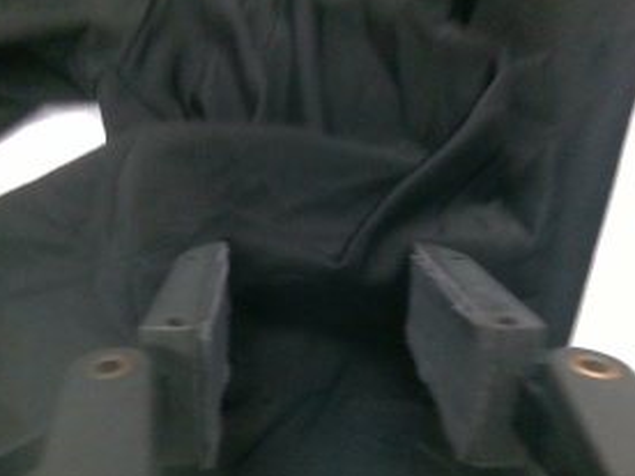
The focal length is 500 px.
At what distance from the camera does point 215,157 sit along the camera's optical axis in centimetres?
11.9

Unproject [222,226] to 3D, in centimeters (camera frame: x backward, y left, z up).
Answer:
(-11.7, 2.3, 0.3)

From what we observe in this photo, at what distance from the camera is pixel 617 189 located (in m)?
0.144

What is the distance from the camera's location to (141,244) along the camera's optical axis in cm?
11.3

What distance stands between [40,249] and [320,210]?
0.070 metres

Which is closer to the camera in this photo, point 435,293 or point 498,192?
point 435,293

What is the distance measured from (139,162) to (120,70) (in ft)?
0.183

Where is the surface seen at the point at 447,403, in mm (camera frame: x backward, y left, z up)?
(-85, -22, -28)

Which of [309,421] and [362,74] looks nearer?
[309,421]

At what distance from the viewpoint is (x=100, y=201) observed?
123mm

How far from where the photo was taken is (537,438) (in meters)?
0.068

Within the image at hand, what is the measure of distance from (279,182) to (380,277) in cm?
3.4

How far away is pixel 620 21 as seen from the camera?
17.2 cm

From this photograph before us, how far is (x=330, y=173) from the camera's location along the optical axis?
12.5 centimetres

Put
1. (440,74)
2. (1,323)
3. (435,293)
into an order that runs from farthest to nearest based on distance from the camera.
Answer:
(440,74) → (1,323) → (435,293)

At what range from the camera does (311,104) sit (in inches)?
5.53

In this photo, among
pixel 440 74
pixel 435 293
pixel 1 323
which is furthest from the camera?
pixel 440 74

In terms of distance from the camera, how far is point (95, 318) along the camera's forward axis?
11.5 cm

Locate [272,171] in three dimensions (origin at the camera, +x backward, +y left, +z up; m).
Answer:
(-0.123, 0.011, 0.016)

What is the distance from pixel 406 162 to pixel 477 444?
0.239ft

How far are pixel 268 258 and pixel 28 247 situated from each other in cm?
6.0

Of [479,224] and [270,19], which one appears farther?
[270,19]

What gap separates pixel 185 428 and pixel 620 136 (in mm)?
142
